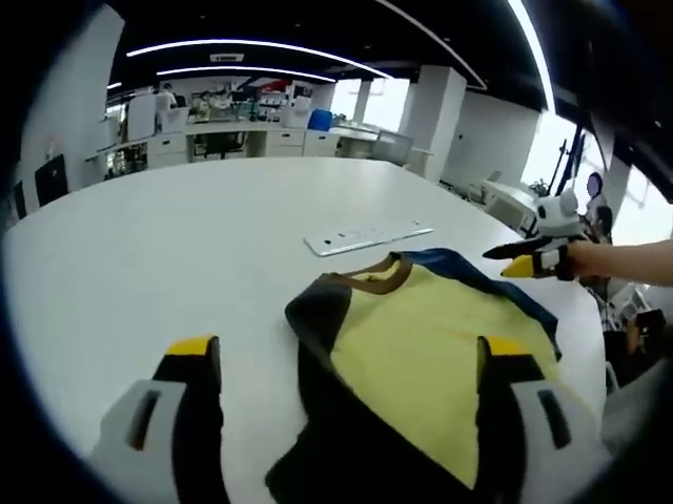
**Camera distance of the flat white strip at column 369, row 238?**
The depth is 15.1 in.

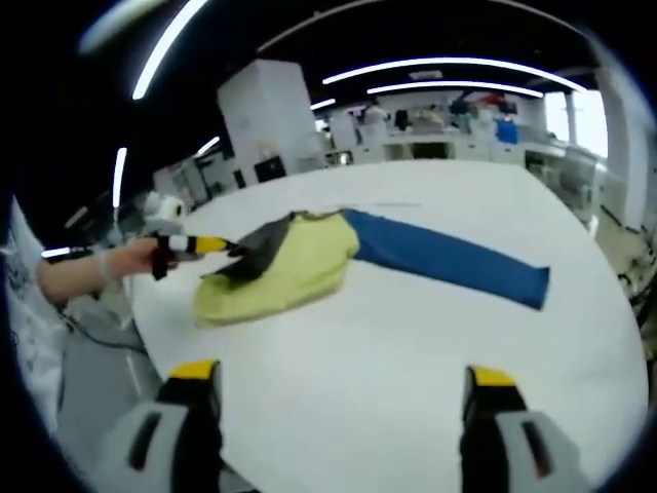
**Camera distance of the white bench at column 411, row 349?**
The depth is 7.9 in.

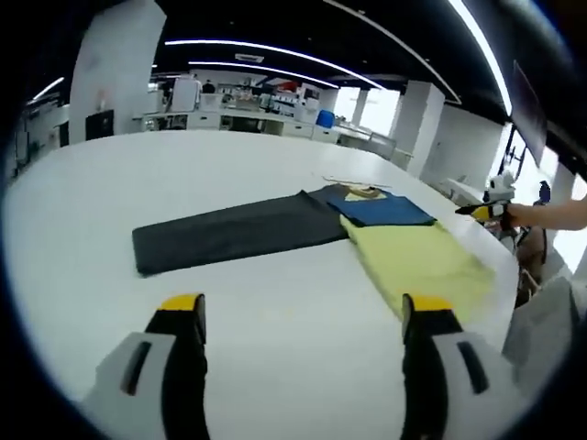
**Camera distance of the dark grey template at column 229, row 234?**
The depth is 10.0 in.

